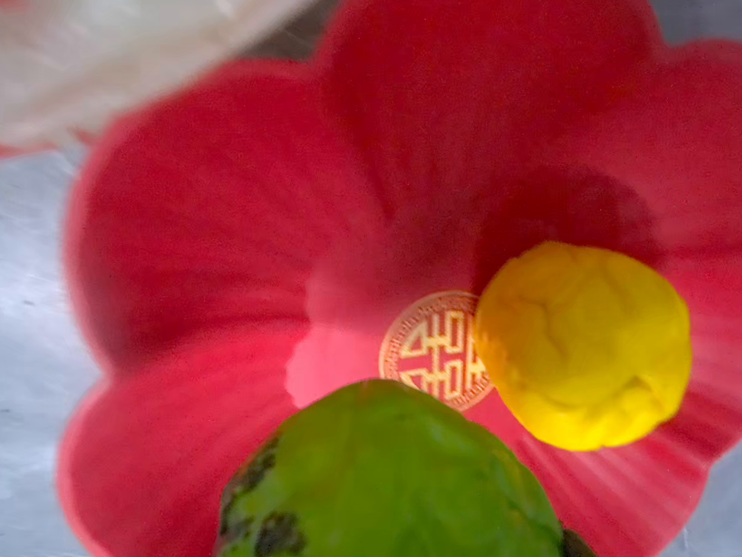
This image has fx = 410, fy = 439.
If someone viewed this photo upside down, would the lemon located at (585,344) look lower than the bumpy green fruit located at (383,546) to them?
yes
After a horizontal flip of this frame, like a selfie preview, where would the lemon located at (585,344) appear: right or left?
left
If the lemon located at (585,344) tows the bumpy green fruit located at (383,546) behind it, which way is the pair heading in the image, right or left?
right
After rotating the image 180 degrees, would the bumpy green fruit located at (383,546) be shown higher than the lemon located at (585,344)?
yes
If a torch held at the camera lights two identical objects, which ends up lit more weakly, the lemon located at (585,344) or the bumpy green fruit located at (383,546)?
the lemon
